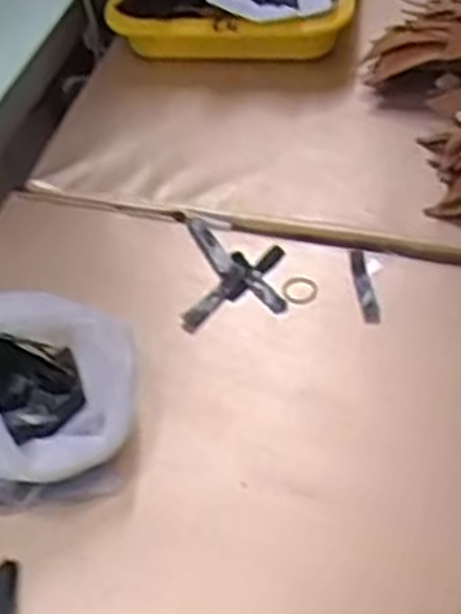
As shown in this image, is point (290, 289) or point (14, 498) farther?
point (290, 289)

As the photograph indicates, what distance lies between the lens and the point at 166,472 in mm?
495

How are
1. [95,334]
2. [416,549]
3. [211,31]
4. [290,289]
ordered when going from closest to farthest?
[416,549] < [95,334] < [290,289] < [211,31]

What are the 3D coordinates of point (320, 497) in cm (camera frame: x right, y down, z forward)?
(4.7, 9.8, 47.9)

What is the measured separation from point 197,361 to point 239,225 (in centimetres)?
11.6

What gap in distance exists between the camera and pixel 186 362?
21.57 inches

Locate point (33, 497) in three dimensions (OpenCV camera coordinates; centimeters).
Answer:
(-10.3, 9.9, 48.1)

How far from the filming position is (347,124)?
68.4 cm

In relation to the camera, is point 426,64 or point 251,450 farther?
point 426,64

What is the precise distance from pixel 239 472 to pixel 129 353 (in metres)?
0.088

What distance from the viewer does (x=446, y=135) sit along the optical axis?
0.648 metres

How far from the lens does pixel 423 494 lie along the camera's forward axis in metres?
0.483

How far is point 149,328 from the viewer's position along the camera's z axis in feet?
1.844

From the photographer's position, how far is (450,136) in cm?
63.3

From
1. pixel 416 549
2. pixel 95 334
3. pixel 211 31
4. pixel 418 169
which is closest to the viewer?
pixel 416 549

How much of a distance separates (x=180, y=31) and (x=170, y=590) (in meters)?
0.441

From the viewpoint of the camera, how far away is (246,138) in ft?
2.208

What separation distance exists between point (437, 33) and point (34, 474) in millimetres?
438

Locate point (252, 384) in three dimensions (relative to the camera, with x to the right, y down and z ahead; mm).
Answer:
(13, 44, 533)

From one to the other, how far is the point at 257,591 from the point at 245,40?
43.4 centimetres

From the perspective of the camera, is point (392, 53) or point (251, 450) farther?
point (392, 53)

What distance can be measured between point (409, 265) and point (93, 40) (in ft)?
1.250

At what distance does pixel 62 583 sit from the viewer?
0.453 metres
